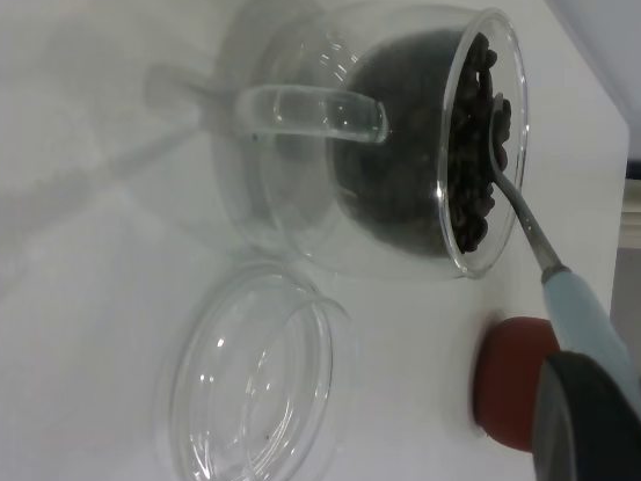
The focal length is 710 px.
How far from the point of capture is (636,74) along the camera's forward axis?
29.16 inches

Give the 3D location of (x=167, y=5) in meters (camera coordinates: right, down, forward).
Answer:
(-0.045, -0.070, 0.214)

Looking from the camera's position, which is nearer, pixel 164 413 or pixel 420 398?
pixel 164 413

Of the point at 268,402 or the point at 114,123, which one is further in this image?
the point at 268,402

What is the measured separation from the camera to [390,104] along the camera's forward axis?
0.725 ft

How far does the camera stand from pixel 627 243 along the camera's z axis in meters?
1.407

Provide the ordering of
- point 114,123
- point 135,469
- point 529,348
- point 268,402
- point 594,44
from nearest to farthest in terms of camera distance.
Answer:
point 114,123, point 135,469, point 268,402, point 529,348, point 594,44

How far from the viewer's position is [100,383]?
208 mm

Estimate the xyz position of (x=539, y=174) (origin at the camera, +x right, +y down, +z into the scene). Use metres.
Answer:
(0.180, -0.055, 0.581)

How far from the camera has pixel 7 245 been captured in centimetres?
17.8

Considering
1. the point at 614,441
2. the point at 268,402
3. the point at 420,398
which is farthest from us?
the point at 420,398

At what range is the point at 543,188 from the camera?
0.596 m

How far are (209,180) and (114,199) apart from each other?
40 mm

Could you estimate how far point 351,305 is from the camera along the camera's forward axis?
0.330 m

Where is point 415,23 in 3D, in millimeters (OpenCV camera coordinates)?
(48, -109, 356)

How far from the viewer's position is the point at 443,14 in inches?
15.01

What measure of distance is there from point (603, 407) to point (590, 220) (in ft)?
2.432

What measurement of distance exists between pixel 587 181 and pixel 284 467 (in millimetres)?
557

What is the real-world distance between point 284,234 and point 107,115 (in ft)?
0.312

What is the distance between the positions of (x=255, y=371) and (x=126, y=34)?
0.428 feet

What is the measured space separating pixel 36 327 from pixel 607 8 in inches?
21.67

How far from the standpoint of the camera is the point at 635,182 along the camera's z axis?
1.336 m

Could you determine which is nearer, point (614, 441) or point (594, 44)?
point (614, 441)
